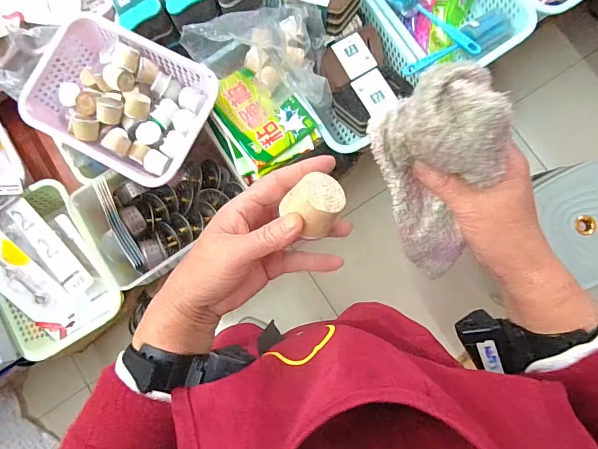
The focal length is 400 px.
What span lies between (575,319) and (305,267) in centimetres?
19.7

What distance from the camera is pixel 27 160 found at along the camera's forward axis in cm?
86.1

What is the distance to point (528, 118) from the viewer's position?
57.34 inches

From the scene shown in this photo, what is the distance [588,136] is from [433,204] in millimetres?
1424

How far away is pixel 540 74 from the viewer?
57.24 inches

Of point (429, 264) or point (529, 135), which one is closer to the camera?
point (429, 264)

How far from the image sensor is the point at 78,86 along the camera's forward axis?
0.748 metres

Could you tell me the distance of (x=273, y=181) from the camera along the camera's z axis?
297 mm

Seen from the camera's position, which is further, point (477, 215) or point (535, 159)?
point (535, 159)

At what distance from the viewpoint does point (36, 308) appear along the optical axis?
757 millimetres

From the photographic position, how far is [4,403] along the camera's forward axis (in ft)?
4.059

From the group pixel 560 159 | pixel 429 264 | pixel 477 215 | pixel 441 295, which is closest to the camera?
pixel 477 215

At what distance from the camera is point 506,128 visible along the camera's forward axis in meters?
0.260

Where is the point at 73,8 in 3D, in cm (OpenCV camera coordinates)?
(-46.2, -43.7, 82.4)

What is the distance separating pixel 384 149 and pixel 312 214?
7.7 centimetres

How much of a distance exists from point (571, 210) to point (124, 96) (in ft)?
3.305

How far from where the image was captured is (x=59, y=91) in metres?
0.728

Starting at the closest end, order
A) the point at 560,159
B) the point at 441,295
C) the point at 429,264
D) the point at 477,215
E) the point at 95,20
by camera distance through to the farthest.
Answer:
the point at 477,215 < the point at 429,264 < the point at 95,20 < the point at 441,295 < the point at 560,159

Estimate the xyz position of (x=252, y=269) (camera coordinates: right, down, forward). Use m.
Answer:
(-0.039, 0.038, 0.320)

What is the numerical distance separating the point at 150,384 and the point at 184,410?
2.67 inches

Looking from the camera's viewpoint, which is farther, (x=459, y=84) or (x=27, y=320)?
(x=27, y=320)

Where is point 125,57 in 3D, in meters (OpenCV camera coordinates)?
(-0.294, -0.280, 0.680)

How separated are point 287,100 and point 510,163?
52.0 cm
